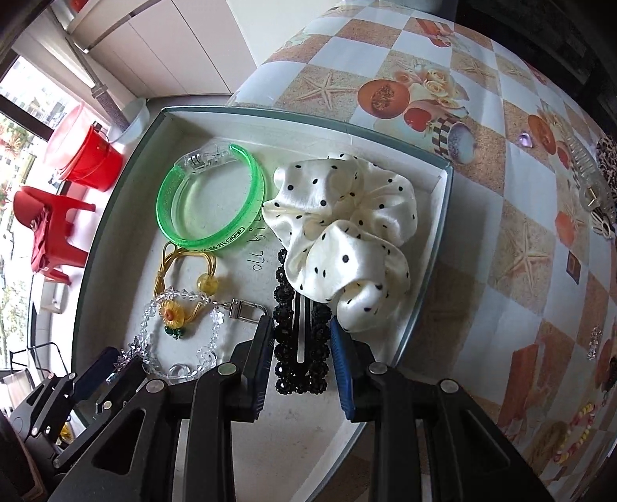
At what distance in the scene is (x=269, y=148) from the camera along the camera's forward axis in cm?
15.5

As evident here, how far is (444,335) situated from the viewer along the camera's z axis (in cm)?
11.9

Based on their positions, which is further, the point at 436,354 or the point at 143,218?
the point at 143,218

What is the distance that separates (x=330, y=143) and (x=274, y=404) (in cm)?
15.7

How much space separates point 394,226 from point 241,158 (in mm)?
105

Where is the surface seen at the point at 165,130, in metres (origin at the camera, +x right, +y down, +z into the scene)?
(-0.114, -0.100, 0.154)

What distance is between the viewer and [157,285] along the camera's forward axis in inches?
5.36

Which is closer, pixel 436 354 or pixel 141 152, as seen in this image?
pixel 436 354

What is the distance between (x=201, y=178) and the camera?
157 mm

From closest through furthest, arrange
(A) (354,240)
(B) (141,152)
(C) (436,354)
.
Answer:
(A) (354,240), (C) (436,354), (B) (141,152)

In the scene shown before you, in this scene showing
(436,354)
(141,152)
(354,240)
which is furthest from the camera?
(141,152)

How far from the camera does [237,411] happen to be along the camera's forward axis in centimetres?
6.1

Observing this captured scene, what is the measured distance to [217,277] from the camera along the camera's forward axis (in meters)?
0.139

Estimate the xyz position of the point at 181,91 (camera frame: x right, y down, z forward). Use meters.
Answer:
(-0.619, -0.803, 0.887)

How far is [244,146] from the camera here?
0.159 metres

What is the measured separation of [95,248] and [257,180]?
0.136 m

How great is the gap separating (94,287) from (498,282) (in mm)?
290

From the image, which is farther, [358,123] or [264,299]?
[358,123]

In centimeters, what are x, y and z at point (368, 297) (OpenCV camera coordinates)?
(2.2, 1.7, 8.5)

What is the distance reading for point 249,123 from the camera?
14.1 centimetres

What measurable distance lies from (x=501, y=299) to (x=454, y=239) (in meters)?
0.052

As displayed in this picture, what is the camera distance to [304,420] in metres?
0.117
